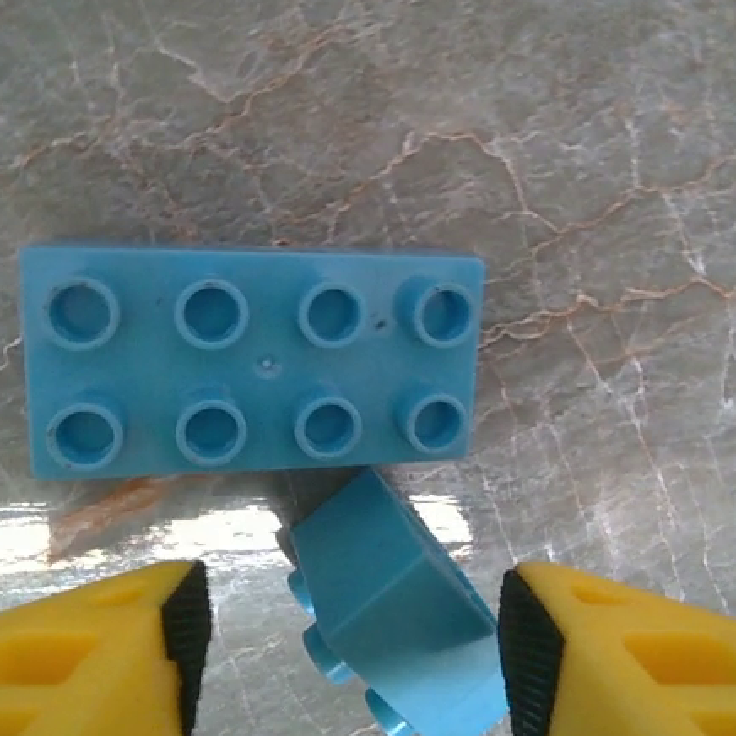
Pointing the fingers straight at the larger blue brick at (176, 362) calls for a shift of 1.0 inches to the left and 1.2 inches up.
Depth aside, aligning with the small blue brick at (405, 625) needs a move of 0.3 inches to the right and 0.2 inches down.
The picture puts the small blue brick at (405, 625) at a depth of 3.8 inches.
